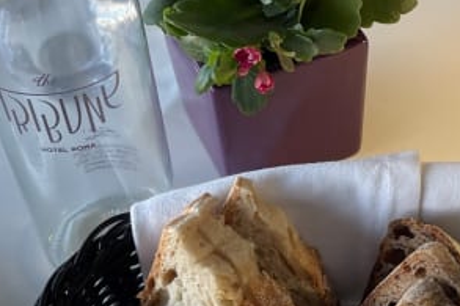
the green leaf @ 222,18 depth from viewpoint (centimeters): 52.6
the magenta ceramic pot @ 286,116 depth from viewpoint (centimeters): 58.8
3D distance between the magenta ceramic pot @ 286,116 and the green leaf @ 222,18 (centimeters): 7.7
